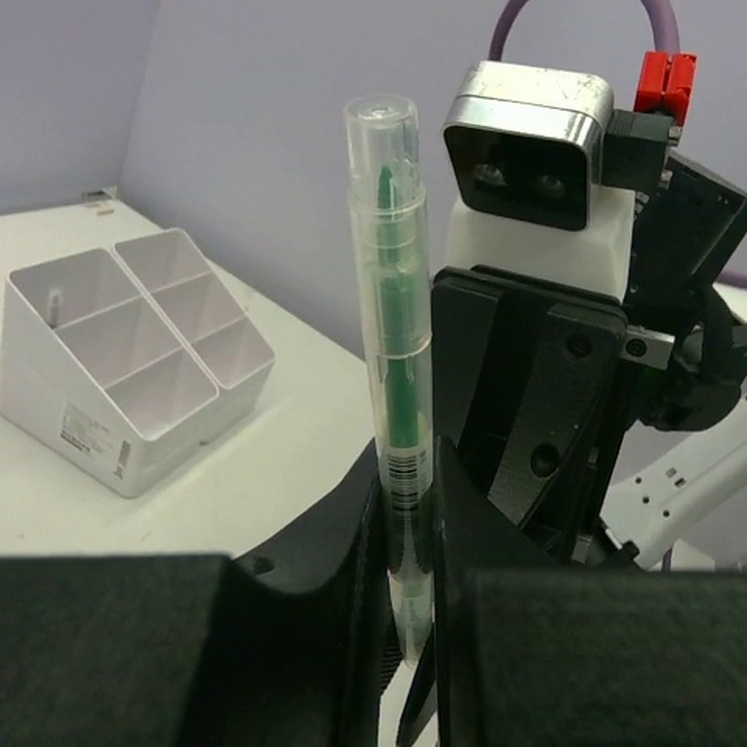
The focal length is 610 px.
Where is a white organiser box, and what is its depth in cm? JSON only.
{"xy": [136, 358], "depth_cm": 53.6}
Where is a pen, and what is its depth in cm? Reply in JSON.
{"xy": [388, 190], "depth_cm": 8.1}
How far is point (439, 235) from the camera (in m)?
0.77
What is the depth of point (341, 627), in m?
0.07
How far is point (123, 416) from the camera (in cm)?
44.7
